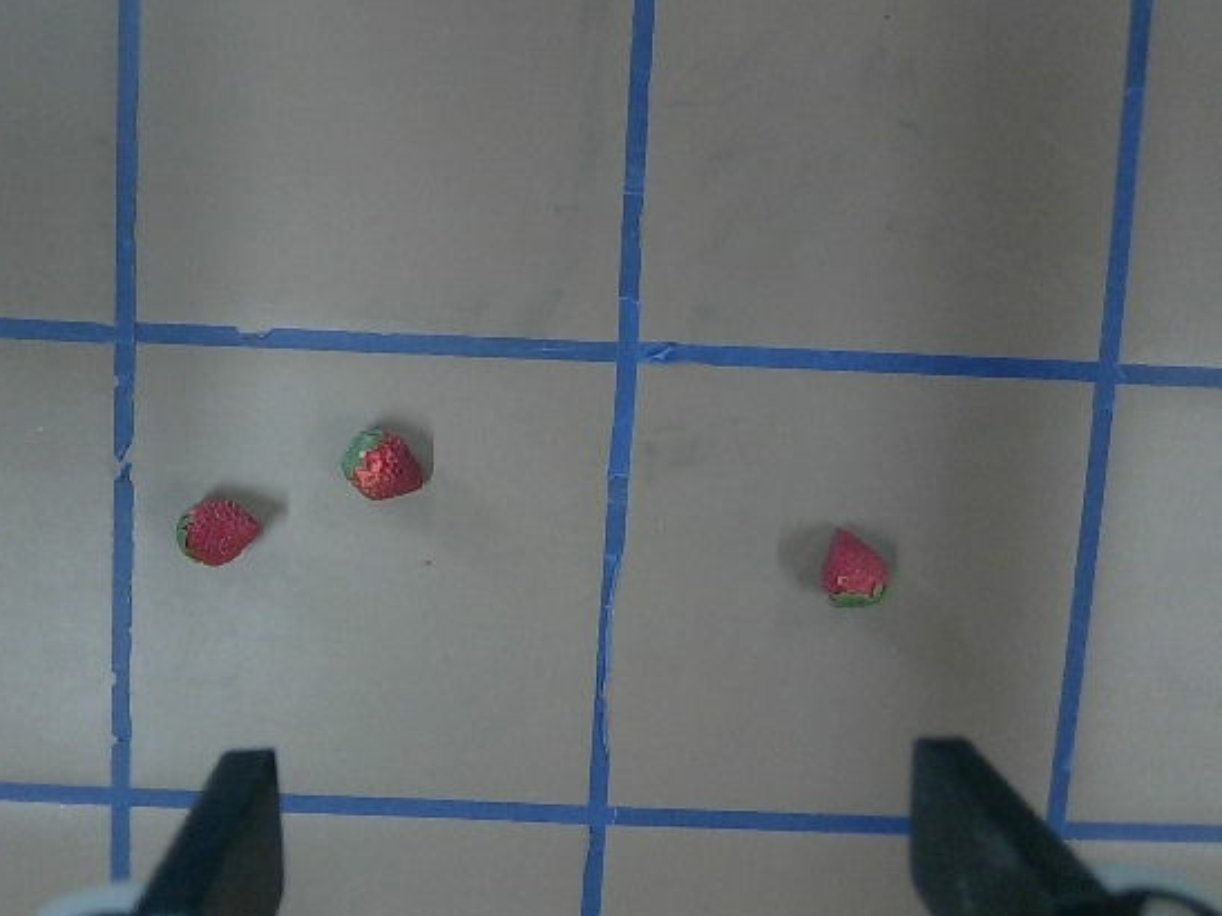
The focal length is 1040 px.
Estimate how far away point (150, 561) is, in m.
0.513
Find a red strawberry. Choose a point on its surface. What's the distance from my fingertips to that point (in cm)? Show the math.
Where the fingertips would meet: at (588, 768), depth ≈ 16.0 cm
Red strawberry: at (217, 530), depth ≈ 48.4 cm
Forward = object depth − fingertip depth = 48.4 − 16.0 = 32.4 cm
Right of the fingertips ≈ -14.8 cm
Down from the fingertips ≈ 0.5 cm
Straight-line distance = √(forward² + right² + down²) = √(32.4² + (-14.8)² + 0.5²) = 35.6 cm
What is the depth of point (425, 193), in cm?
49.5
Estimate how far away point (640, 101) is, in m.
0.491
